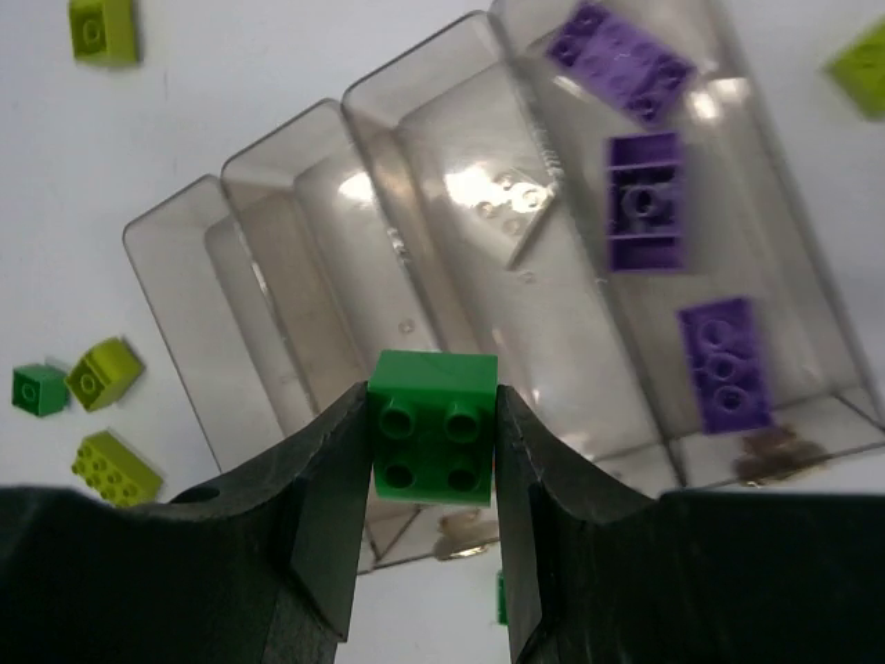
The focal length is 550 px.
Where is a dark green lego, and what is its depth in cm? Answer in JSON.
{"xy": [432, 400], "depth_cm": 13.6}
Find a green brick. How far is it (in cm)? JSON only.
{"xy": [38, 383], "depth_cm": 41.1}
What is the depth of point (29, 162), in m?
0.41
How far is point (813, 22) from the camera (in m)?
0.24
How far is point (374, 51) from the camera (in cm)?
30.8
